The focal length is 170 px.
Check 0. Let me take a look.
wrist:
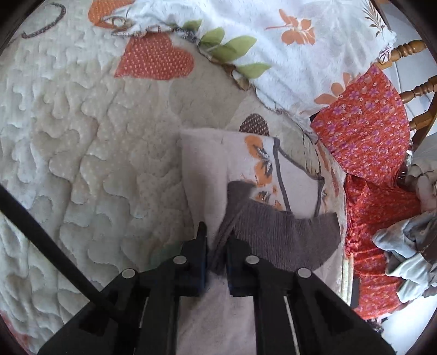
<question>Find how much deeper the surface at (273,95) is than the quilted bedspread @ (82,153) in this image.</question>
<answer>15.2 cm</answer>
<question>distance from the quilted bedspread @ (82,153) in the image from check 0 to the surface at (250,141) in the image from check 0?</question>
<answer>16.6 cm</answer>
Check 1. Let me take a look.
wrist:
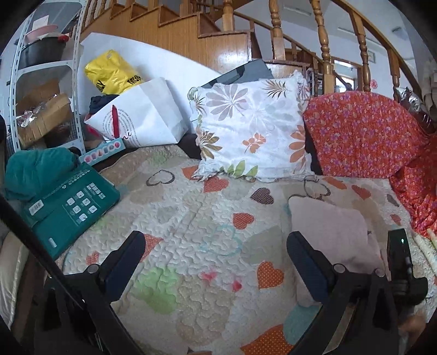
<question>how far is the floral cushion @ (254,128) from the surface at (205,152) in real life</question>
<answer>19.3 cm</answer>
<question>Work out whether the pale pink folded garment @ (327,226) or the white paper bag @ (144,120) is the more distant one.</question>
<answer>the white paper bag</answer>
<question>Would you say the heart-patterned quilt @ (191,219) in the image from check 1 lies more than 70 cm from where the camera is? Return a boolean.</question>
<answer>false</answer>
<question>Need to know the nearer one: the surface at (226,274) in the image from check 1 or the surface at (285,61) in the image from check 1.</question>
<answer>the surface at (226,274) in the image from check 1</answer>
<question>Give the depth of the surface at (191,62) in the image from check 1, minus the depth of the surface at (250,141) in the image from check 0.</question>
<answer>49.4 cm</answer>
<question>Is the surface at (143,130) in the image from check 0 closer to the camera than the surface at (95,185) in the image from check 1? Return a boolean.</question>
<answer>true</answer>
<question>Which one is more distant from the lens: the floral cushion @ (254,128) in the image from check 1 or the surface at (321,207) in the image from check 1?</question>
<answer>the floral cushion @ (254,128) in the image from check 1</answer>
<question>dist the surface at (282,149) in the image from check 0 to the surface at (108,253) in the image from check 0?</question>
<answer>24.9 cm</answer>
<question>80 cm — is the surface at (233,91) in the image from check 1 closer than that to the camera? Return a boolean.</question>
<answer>true</answer>
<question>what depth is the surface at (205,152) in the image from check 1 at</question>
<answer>60.4 cm</answer>
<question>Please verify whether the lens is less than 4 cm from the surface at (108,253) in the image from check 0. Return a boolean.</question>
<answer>false</answer>
